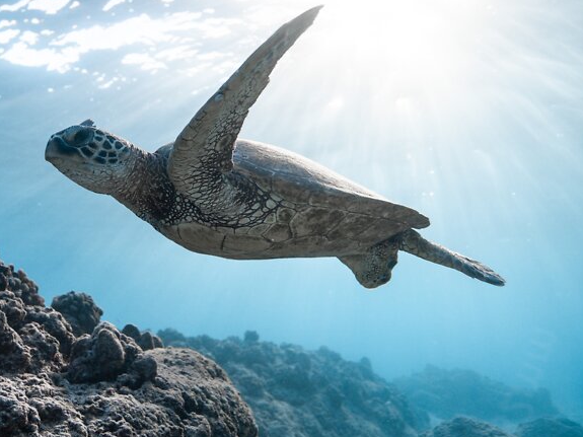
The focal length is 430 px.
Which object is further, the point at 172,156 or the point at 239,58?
the point at 239,58

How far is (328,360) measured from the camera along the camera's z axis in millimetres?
18678

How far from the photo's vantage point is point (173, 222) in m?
3.64

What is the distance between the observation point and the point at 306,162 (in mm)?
4555

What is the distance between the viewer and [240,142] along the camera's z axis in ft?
13.5

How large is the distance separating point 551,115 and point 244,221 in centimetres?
2288

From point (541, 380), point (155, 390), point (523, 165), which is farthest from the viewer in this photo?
point (541, 380)

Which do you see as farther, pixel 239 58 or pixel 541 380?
pixel 541 380

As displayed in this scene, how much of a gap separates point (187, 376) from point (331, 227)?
184 cm

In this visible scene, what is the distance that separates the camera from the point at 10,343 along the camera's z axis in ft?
7.76

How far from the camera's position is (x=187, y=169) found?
3152 mm

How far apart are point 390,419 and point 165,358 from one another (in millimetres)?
12628

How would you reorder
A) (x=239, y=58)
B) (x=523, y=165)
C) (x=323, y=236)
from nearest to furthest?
(x=323, y=236)
(x=239, y=58)
(x=523, y=165)

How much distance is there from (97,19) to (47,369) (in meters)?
11.7

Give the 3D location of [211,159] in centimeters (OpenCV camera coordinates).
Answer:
(-62, -45, 319)

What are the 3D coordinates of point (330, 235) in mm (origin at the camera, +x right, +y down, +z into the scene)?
(287, 140, 4403)

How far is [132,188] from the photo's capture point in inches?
132

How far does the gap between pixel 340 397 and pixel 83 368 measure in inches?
471

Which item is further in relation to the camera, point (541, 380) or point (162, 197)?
point (541, 380)

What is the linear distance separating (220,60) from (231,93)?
12790 mm

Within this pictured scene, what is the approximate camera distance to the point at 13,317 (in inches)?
104

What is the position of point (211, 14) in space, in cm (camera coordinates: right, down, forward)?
(-238, -610, 1220)

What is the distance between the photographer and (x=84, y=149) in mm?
2866
